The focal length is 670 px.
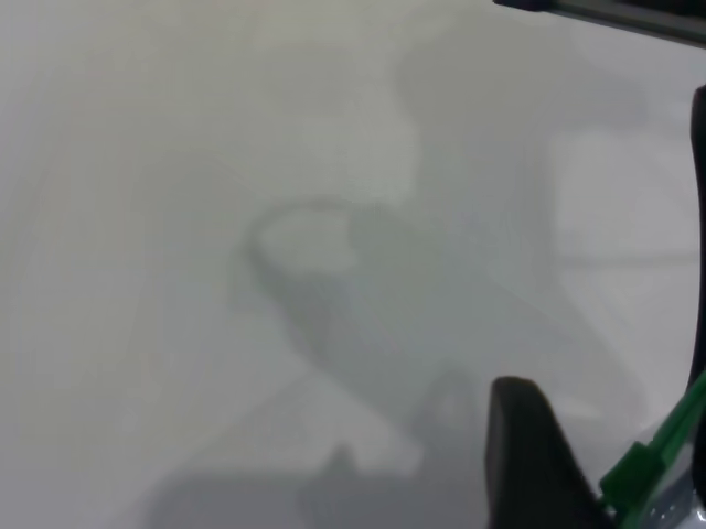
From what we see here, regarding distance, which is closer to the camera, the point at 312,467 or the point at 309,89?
the point at 312,467

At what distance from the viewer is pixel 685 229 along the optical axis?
33.4 centimetres

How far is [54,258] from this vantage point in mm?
280

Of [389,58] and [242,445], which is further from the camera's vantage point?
[389,58]

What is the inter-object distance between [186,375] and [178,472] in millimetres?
36

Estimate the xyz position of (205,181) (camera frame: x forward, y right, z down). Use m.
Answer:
(0.302, -0.069, -0.041)

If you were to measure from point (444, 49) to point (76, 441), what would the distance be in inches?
10.08

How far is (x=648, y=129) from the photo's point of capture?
355 mm

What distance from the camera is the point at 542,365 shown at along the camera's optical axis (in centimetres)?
29.4

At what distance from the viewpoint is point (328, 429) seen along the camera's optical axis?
26.1 cm

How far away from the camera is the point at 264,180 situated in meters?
0.31

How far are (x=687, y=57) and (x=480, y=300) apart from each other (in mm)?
199

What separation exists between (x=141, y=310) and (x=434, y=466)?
13.2cm

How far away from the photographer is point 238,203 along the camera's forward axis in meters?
0.30

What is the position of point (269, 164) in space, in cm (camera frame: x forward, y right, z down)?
(31.1, -4.2, -5.0)

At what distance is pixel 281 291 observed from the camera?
282 mm

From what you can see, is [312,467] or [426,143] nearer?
[312,467]

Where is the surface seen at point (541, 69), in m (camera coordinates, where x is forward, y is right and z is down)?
(0.360, 0.096, -0.108)

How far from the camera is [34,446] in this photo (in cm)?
24.6

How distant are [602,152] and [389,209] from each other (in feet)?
0.39

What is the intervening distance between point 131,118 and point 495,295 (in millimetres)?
184
